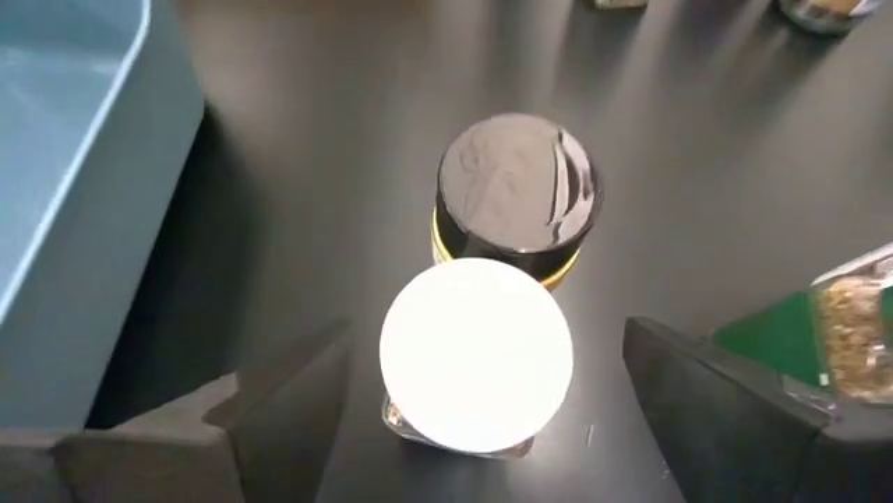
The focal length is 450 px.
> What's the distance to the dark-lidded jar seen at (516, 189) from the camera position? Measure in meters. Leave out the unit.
0.115
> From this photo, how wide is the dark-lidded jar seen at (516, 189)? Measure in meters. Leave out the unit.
0.042
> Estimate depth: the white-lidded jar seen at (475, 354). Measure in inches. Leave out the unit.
4.0
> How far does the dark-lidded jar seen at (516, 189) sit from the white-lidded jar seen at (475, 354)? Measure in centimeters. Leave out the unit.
4.3
